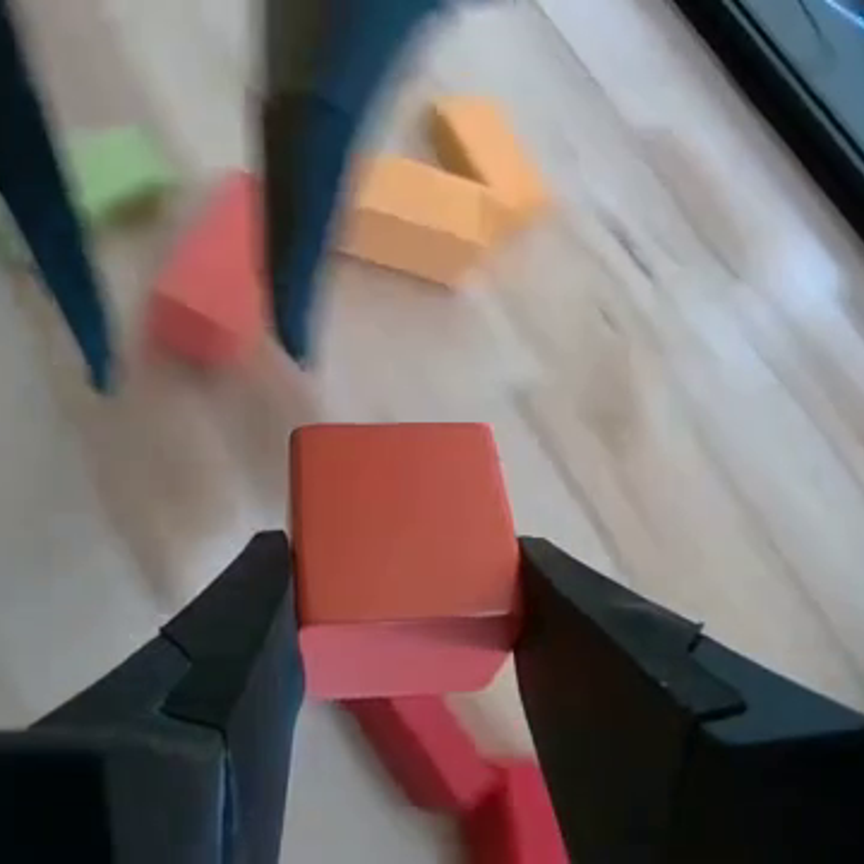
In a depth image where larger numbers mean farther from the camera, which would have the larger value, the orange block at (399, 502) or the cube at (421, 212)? The cube.
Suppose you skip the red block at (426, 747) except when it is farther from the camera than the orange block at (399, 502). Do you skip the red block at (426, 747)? No.
